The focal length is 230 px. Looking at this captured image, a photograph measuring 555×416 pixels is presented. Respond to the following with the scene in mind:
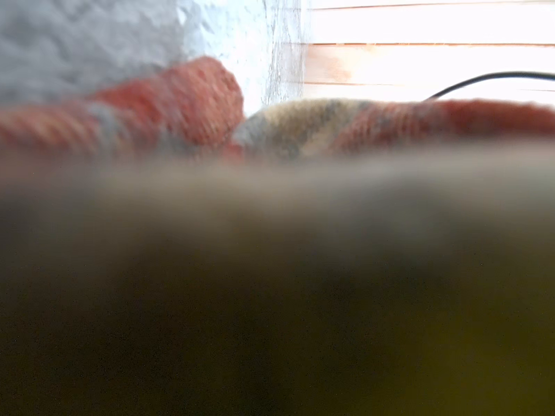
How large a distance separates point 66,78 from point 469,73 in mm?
617

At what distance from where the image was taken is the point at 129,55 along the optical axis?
4.5 centimetres

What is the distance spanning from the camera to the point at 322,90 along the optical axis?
51.2cm

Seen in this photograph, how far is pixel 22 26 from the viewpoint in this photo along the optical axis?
2.9 centimetres

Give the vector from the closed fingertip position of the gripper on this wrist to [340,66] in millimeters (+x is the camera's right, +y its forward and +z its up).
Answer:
(131, 389, 315)

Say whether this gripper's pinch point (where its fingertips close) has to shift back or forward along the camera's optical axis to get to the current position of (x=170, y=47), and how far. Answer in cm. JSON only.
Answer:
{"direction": "back", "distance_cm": 3.9}

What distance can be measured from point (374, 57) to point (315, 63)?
4.31 inches

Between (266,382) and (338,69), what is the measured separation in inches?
21.43

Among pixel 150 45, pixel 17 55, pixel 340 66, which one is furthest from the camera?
pixel 340 66

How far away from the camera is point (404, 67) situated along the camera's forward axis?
1.557 ft

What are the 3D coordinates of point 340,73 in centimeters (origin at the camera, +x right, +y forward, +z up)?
(12.5, 49.0, 25.4)

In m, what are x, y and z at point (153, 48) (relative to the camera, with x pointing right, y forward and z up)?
(-0.028, 0.050, 0.033)

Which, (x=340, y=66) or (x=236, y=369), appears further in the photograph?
(x=340, y=66)

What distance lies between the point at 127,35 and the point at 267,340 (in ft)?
0.20

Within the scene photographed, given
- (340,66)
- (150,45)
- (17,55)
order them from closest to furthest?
(17,55) < (150,45) < (340,66)

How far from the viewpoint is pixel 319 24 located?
1.447 ft

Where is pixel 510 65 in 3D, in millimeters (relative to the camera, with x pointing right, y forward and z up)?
(403, 454, 233)

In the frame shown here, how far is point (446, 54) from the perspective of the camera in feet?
1.50

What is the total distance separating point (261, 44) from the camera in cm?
12.2

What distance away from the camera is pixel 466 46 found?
44.6 centimetres

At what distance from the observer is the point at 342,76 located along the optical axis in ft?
1.62

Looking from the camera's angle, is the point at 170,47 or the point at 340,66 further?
the point at 340,66

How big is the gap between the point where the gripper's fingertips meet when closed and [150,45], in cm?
9.8

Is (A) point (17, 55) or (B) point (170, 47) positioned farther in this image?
(B) point (170, 47)

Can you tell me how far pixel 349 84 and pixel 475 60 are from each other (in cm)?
20.8

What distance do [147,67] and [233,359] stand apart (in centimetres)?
5.9

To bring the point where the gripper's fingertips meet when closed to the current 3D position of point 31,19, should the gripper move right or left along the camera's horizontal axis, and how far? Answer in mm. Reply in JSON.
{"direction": "left", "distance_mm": 26}
